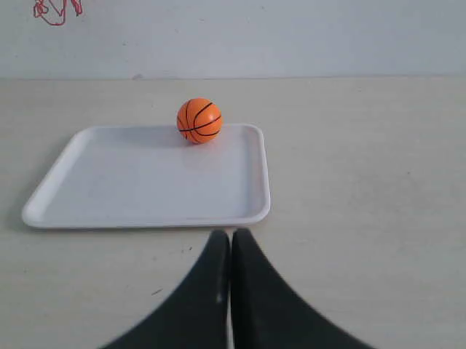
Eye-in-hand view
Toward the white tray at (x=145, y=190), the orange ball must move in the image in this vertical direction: down.
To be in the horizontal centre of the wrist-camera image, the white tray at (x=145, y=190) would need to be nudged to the right.
